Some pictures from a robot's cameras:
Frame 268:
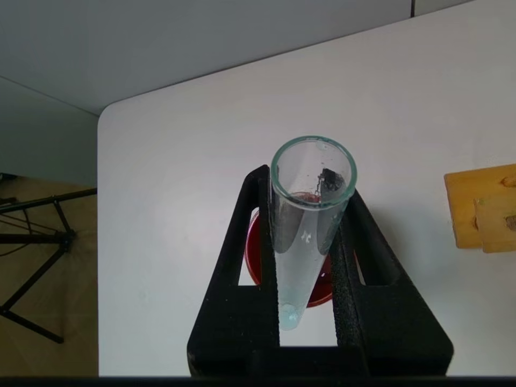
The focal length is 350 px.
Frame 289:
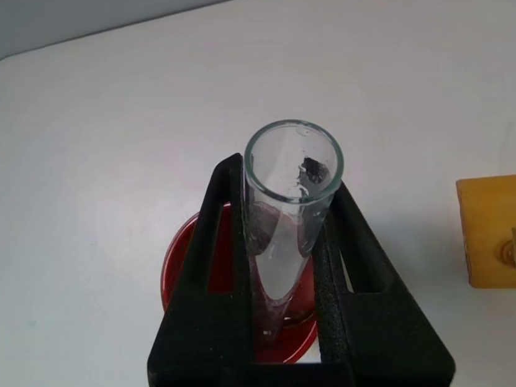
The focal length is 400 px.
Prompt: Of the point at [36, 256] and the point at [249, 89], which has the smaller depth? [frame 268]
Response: I'd say the point at [249, 89].

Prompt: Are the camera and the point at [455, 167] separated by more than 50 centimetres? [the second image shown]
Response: no

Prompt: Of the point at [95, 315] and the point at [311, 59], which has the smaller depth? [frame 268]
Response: Should be the point at [311, 59].

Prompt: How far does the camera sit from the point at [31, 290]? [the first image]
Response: Looks like 157.7 centimetres.

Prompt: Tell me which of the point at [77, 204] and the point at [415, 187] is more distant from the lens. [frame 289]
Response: That would be the point at [77, 204].

